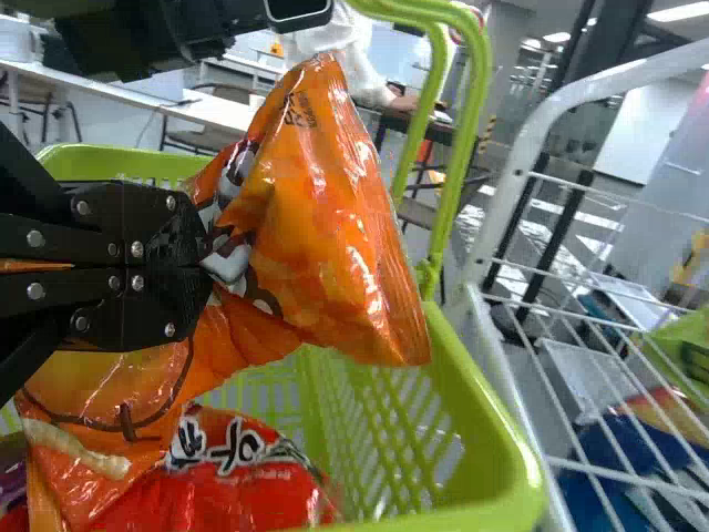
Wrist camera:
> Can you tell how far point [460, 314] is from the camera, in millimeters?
348 mm.
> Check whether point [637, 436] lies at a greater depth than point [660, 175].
No.
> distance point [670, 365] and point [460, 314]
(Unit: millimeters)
156 mm.
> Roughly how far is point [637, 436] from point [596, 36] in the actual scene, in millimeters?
1785 mm.
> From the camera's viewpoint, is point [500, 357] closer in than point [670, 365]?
Yes.
